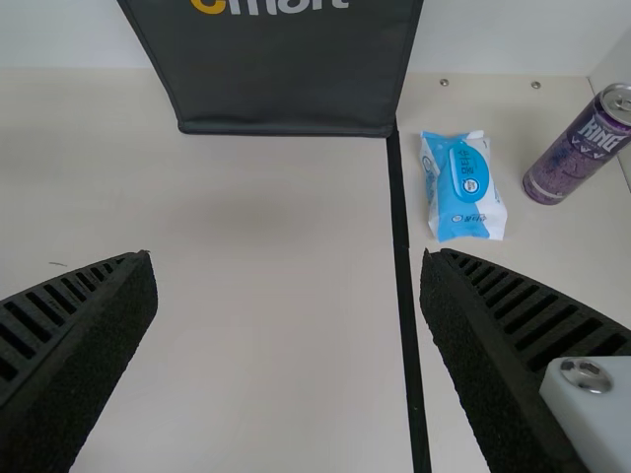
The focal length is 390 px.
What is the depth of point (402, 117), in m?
0.553
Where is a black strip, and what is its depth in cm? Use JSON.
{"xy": [395, 169], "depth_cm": 51.6}
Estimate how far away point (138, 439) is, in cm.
38.0
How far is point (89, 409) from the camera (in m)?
0.079
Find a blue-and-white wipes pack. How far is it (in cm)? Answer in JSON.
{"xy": [467, 207], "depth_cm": 44.1}
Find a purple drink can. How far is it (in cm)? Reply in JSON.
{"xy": [598, 133], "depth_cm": 38.0}
